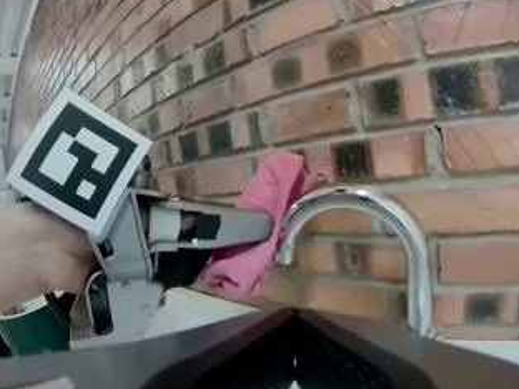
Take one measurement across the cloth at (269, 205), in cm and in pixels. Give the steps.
Real span ≈ 14.0 cm
Endpoints: (223, 293), (298, 153)
Span in pixels = √((298 − 223)² + (293 − 153)²) = 159 px
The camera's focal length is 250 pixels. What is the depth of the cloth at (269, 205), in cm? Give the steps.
Distance = focal length × real span ÷ span in pixels = 250 × 14.0 ÷ 159 = 22.0 cm
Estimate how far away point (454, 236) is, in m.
0.242
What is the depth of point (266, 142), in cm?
33.1
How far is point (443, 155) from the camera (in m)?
0.233
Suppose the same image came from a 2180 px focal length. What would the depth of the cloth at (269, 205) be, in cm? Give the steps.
Distance = focal length × real span ÷ span in pixels = 2180 × 14.0 ÷ 159 = 191.9 cm
